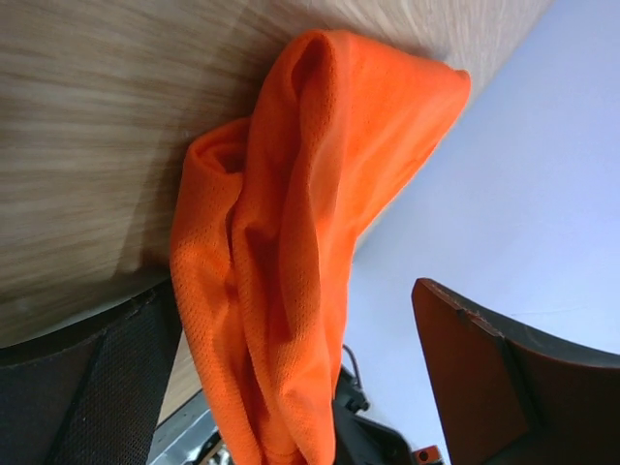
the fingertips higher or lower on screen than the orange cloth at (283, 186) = lower
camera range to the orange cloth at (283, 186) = 3.9 inches
